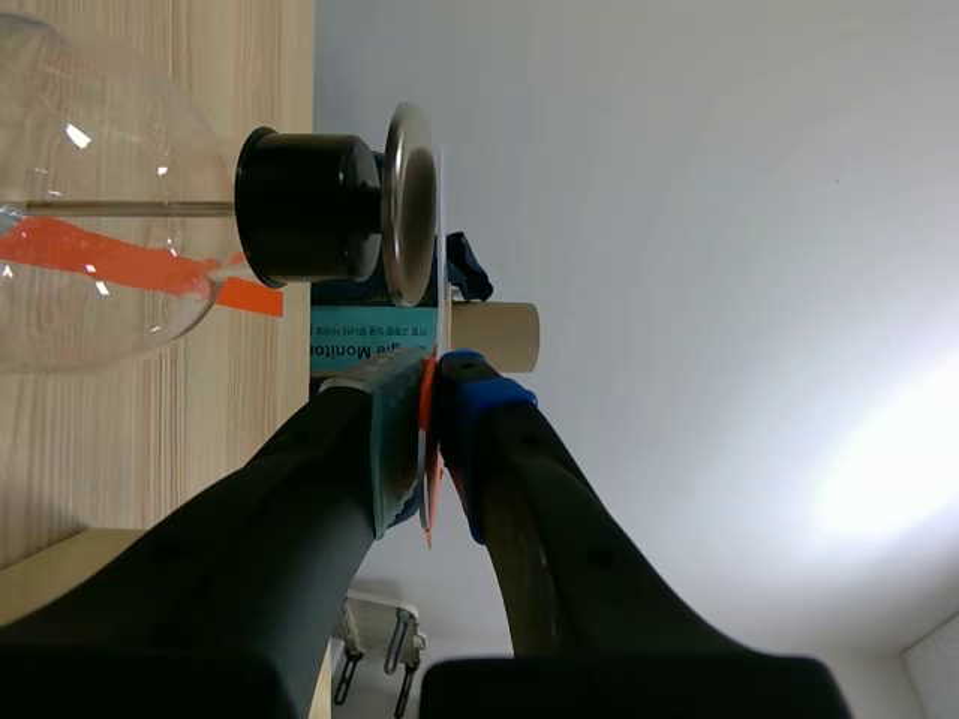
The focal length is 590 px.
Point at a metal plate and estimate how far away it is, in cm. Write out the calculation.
Position in the image: (408, 223)
Opposite edges: (408, 104), (408, 306)
Size in pixels = 306 - 104 = 202 px
Real size: about 4.6 cm
Depth = focal length * real size / size in pixels = 590 * 4.6 / 202 = 13.4 cm
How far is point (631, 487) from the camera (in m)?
1.563
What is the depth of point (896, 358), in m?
1.209
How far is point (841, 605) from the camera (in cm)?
193.5
